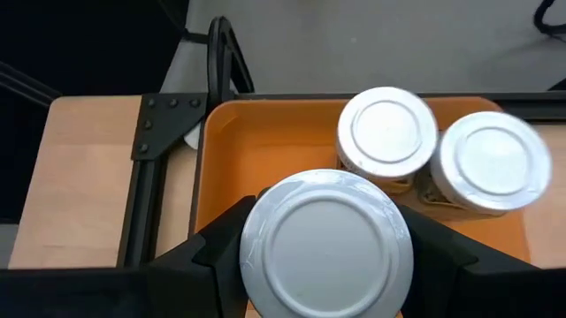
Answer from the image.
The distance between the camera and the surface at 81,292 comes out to 3.5 centimeters.
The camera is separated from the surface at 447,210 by 14.6 centimeters.
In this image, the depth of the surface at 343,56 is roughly 118.6 centimeters.
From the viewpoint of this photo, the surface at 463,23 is 116.7 centimeters away.
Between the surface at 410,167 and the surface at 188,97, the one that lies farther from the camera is the surface at 188,97.
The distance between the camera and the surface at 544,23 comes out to 110.5 centimeters.
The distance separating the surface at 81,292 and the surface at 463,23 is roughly 148.4 centimeters.
